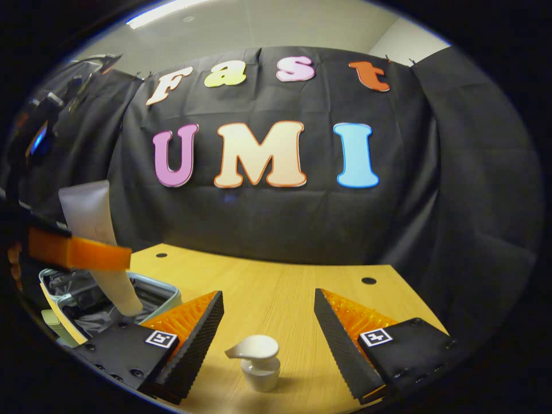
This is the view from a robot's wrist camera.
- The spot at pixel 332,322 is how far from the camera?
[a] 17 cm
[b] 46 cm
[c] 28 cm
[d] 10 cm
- [d]
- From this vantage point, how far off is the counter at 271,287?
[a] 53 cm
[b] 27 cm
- [a]
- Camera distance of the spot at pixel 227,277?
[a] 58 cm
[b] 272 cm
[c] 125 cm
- [a]
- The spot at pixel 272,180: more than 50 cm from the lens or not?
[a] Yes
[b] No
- [a]
